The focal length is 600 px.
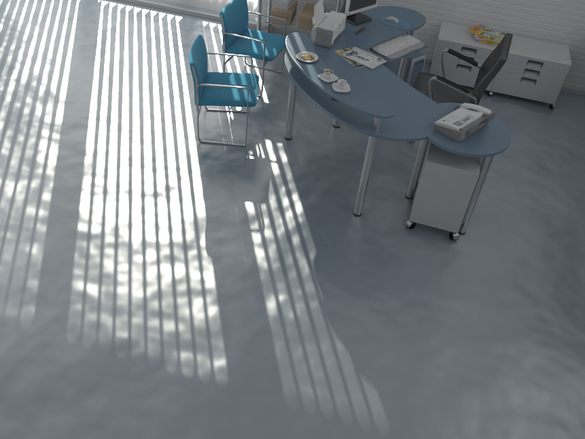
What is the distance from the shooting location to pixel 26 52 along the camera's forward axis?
5793 millimetres

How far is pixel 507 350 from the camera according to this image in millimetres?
3631

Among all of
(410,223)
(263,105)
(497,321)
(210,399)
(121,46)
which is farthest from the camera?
(121,46)

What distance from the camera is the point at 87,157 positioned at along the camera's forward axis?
15.3 feet

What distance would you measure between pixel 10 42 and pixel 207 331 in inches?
160

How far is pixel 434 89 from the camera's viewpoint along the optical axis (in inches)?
198

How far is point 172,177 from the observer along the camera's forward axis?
15.0 feet

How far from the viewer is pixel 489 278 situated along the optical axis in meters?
4.06

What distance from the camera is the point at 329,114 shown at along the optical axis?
4.03 metres

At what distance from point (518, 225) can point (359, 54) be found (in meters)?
1.78

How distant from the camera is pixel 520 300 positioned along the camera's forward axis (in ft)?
12.9

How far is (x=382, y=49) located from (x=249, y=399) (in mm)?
3038

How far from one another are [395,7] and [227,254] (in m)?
2.92

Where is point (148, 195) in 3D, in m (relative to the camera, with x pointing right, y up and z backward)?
(-1.05, 0.18, -4.40)

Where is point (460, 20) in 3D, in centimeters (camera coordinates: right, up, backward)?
(168, 199, -599)

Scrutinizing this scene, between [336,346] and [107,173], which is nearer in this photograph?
[336,346]

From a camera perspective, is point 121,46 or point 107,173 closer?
point 107,173

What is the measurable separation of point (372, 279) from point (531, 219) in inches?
58.1

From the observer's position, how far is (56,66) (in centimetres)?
564

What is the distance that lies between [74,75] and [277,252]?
9.45 feet

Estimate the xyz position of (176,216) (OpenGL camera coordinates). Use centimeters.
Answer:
(-82, 2, -426)

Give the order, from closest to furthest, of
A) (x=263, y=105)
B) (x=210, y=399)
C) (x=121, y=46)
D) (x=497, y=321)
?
(x=210, y=399)
(x=497, y=321)
(x=263, y=105)
(x=121, y=46)
